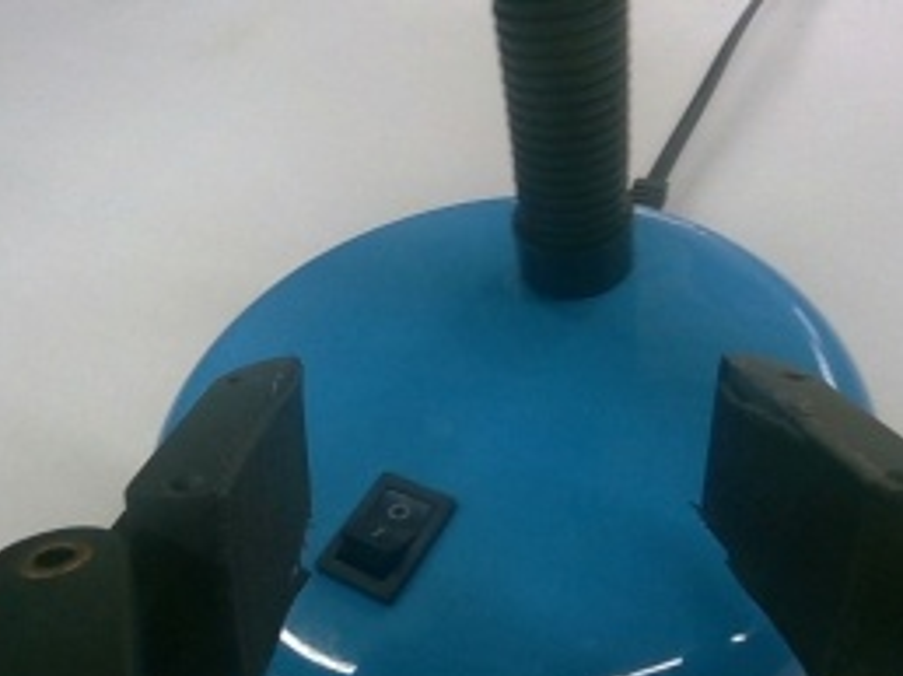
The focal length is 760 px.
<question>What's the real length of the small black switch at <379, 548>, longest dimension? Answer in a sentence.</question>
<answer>Measured end to end, the small black switch at <379, 548> is approximately 2.0 cm.</answer>
